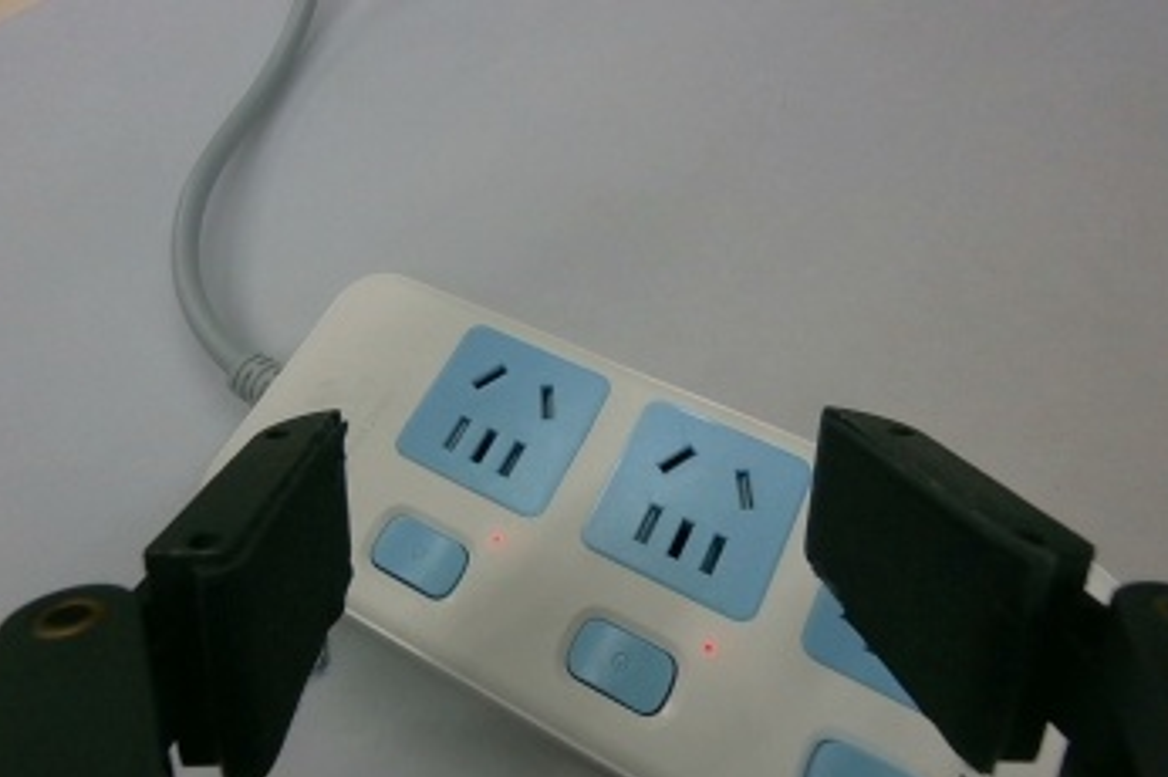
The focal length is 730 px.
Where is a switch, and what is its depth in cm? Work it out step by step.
Position in the image: (622, 660)
Edges: (572, 642), (669, 690)
Apparent size = sqrt((669 - 572)**2 + (690 - 642)**2) = 108 px
Real size ~ 1.8 cm
Distance = focal length * real size / apparent size = 730 * 1.8 / 108 = 12.2 cm
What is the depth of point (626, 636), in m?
0.13
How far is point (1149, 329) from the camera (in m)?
0.18
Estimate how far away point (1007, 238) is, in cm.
19.5
